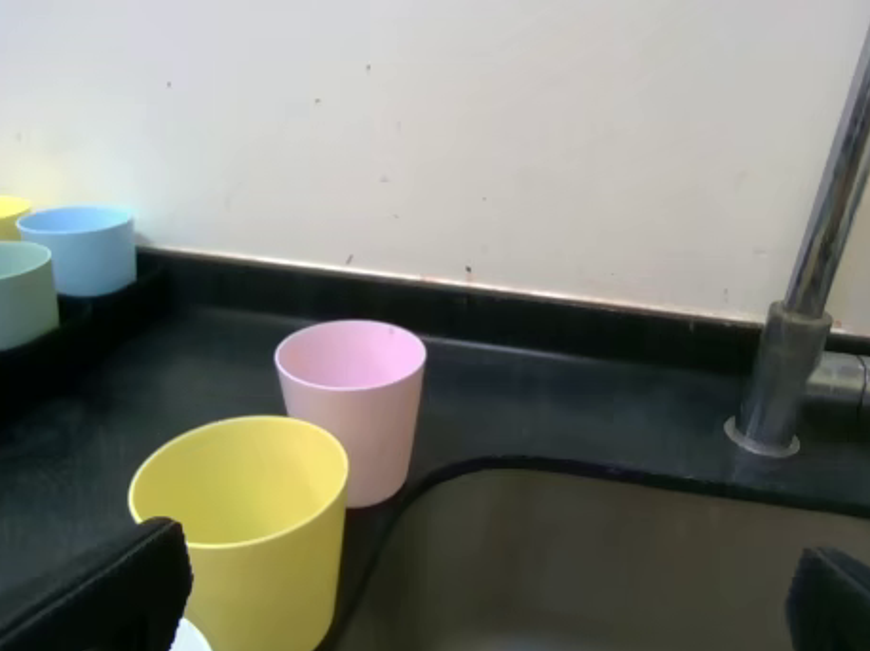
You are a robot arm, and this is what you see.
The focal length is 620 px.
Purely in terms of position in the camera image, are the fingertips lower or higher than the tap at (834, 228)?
Lower.

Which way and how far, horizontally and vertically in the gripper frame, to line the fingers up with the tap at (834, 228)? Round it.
Right 19 centimeters, down 3 centimeters.

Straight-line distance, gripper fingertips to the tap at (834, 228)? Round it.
~32 centimeters.

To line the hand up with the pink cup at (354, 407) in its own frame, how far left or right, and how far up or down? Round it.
Left 7 centimeters, down 9 centimeters.

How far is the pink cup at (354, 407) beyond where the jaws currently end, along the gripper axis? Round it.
~18 centimeters.

